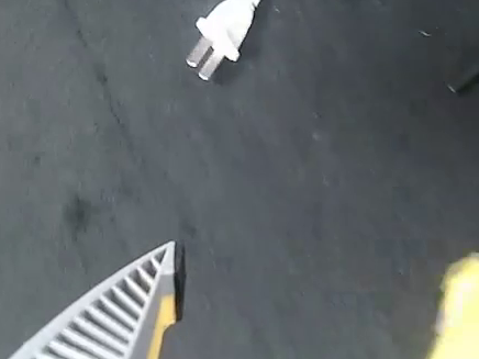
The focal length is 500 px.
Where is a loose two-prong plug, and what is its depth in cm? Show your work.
Position in the image: (221, 27)
Edges: (209, 13), (248, 30)
Span in the image = √((248 - 209)² + (30 - 13)²) = 43 px
Actual span ≈ 1.9 cm
Depth = focal length × actual span / span in the image = 500 × 1.9 / 43 = 22.1 cm
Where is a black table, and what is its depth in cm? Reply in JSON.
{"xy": [31, 89], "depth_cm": 26.9}
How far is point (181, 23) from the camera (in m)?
0.24
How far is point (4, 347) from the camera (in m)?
0.28
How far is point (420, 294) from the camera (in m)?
0.20
